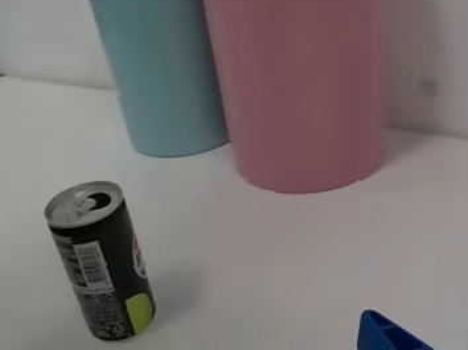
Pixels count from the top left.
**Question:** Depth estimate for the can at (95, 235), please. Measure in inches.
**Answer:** 12.7 in

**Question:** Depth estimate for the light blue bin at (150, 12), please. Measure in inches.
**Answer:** 20.4 in

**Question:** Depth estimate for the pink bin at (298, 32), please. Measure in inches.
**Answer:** 16.1 in

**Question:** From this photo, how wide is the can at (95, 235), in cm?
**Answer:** 4.9 cm

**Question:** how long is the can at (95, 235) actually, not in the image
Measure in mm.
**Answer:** 113 mm

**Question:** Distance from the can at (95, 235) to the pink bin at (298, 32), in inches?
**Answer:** 9.0 in

